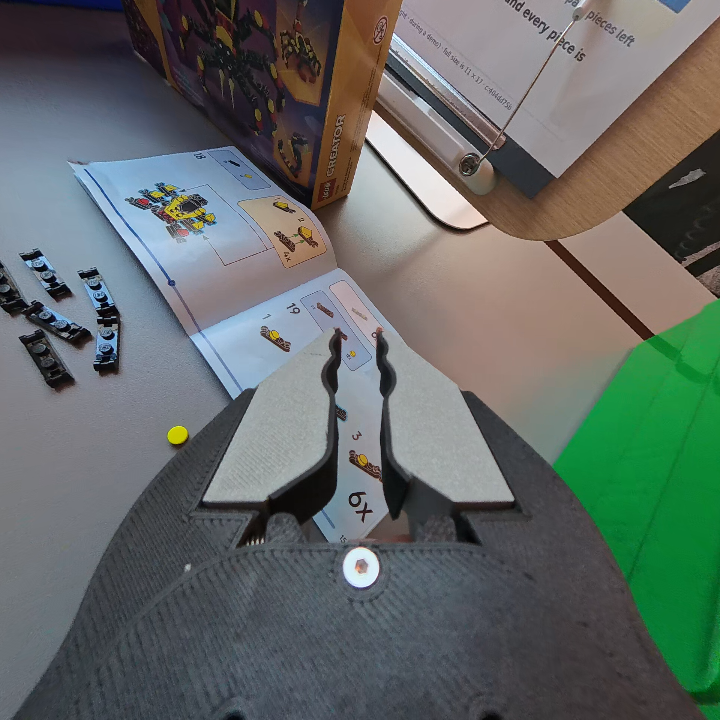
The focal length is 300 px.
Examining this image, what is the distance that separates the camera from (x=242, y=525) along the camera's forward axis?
2.33 inches

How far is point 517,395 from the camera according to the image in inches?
8.14

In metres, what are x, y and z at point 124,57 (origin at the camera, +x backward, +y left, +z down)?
(-0.233, 0.182, -0.233)

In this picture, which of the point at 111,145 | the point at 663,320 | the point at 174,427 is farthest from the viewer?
the point at 663,320

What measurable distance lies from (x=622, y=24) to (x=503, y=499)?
226 mm

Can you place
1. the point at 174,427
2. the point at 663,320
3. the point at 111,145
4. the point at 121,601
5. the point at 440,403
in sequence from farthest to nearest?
the point at 663,320 → the point at 111,145 → the point at 174,427 → the point at 440,403 → the point at 121,601

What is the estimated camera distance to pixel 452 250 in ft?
0.82

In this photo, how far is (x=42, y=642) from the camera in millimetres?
102

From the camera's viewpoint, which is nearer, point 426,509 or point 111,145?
point 426,509

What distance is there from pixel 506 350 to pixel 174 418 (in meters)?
0.21

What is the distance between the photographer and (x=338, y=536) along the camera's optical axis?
0.14 metres

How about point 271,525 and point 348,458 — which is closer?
point 271,525

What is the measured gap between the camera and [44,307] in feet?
0.47

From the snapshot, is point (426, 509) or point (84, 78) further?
point (84, 78)

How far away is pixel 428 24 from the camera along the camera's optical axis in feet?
0.58

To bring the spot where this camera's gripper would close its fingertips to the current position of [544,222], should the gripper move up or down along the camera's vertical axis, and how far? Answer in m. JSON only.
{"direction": "up", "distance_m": 0.069}

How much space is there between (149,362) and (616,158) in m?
0.26

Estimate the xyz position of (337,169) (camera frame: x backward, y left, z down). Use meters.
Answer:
(-0.206, 0.015, -0.130)

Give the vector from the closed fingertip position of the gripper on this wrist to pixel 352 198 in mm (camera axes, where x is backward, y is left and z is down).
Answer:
(-89, 6, -116)

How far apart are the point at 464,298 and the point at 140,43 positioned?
12.22 inches

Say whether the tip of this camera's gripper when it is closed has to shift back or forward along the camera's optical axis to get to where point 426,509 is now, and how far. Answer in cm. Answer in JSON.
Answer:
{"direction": "back", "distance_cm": 8.5}

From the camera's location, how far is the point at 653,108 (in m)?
0.15

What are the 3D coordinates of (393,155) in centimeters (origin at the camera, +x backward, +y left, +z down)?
(-27.8, -3.1, -18.8)

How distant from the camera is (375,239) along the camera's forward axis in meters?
0.23

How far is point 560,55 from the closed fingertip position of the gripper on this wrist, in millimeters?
178

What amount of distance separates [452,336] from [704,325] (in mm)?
164

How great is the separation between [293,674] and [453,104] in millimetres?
248
